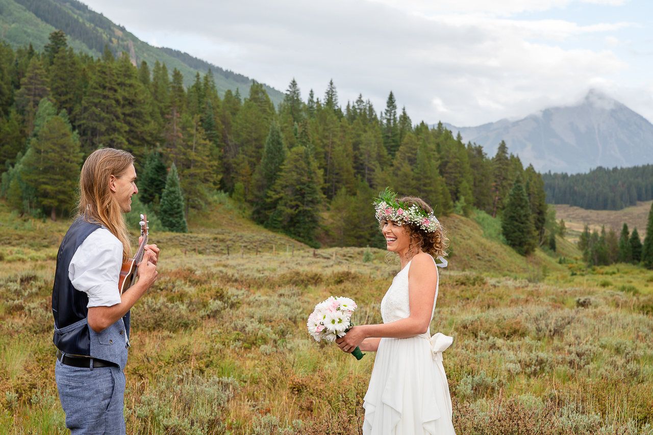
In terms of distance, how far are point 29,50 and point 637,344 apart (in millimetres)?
87639

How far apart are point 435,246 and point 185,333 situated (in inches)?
221

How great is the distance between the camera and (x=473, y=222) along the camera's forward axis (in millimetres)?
65625

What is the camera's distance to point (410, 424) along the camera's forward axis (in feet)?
8.86

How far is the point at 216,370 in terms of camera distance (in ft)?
17.5

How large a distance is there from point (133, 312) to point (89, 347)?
618 centimetres

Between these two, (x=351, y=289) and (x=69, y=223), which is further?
(x=69, y=223)

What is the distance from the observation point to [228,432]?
3955mm

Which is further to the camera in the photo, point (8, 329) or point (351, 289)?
point (351, 289)

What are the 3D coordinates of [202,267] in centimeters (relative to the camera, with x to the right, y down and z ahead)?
(-549, 224, 1753)

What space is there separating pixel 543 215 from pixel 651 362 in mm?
78751

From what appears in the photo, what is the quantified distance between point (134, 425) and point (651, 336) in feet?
28.5

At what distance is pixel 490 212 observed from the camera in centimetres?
7612

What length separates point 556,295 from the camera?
1280 centimetres

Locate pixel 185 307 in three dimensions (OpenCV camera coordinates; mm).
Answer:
(-3032, 1930, 8492)

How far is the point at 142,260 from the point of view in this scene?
252cm

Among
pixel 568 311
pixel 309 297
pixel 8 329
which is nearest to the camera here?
pixel 8 329

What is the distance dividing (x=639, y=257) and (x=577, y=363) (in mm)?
85723

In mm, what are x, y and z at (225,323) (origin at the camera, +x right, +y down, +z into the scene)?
(-1968, 2052, 7676)

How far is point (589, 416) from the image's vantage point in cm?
411

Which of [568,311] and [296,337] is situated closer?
[296,337]

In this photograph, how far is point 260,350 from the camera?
20.5 ft

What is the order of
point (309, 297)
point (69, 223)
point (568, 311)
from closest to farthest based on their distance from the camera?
point (568, 311) → point (309, 297) → point (69, 223)
